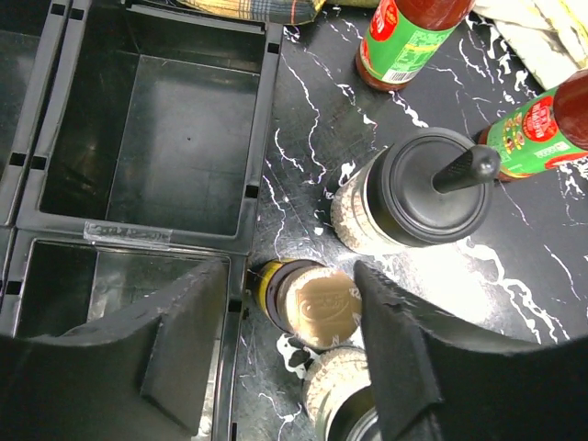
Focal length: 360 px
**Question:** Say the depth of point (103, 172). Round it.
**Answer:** 25 centimeters.

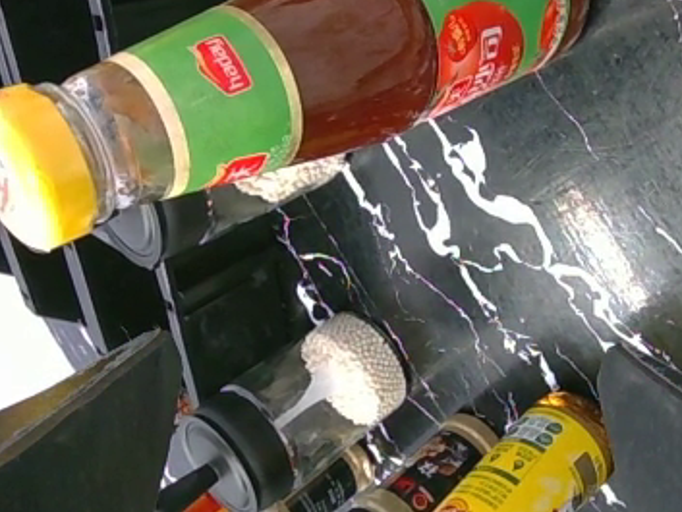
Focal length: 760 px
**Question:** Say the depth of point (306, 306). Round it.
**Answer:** 47 centimeters.

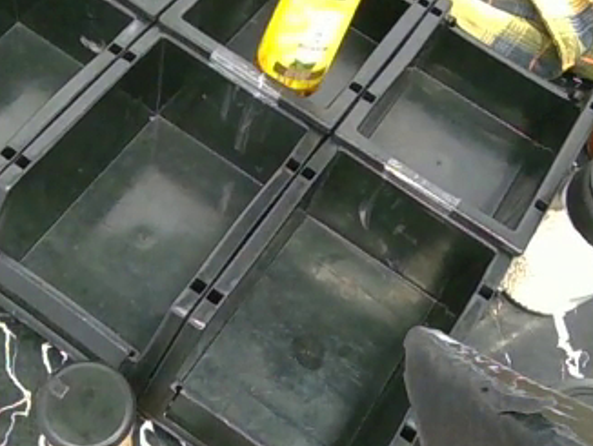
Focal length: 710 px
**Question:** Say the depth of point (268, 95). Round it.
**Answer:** 40 centimeters.

